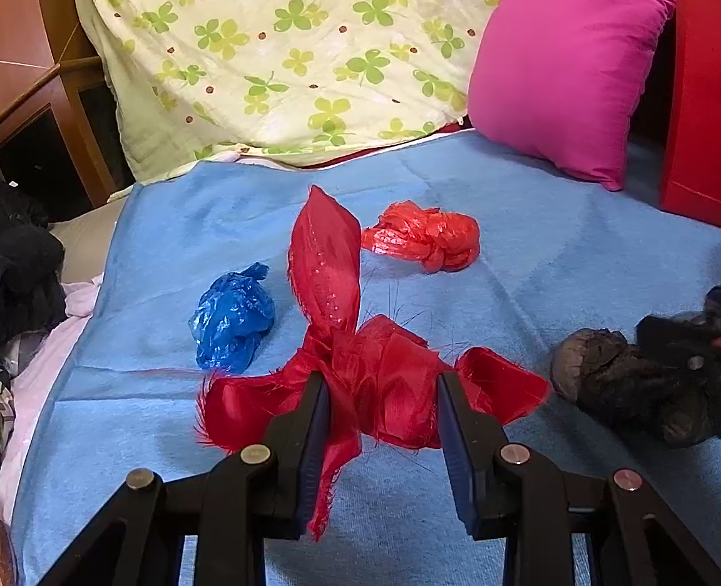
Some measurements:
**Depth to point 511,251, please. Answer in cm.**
Approx. 33.7 centimeters

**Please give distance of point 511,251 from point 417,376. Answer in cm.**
Approx. 25.6 centimeters

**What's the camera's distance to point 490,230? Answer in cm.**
Approx. 37.6 centimeters

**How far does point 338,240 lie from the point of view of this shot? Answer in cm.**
Approx. 18.1 centimeters

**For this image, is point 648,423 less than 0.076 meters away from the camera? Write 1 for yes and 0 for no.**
0

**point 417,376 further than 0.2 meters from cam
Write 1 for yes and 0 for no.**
0

